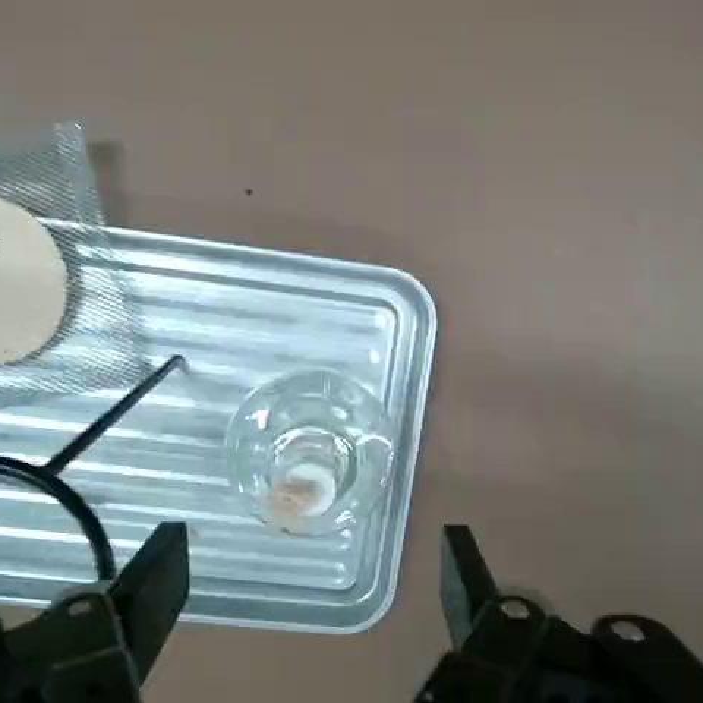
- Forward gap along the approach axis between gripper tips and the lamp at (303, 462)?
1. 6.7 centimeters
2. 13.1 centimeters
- 1. 6.7 centimeters
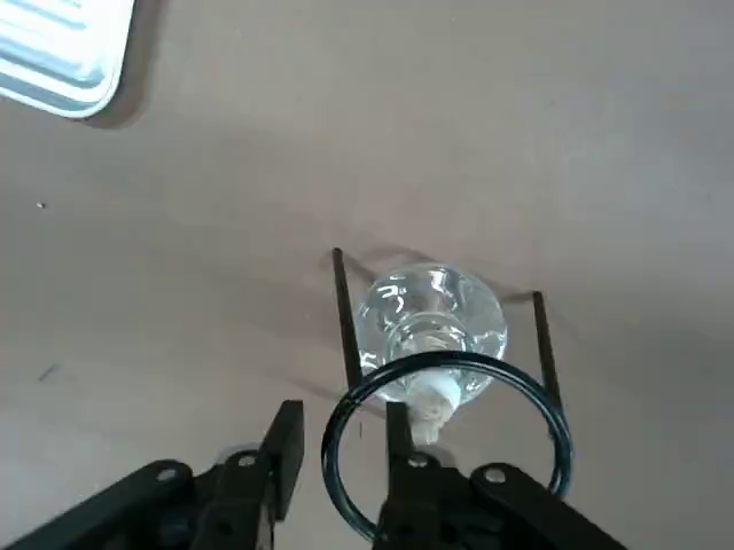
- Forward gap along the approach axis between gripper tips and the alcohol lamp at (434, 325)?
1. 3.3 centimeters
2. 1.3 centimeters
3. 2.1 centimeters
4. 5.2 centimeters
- 4. 5.2 centimeters
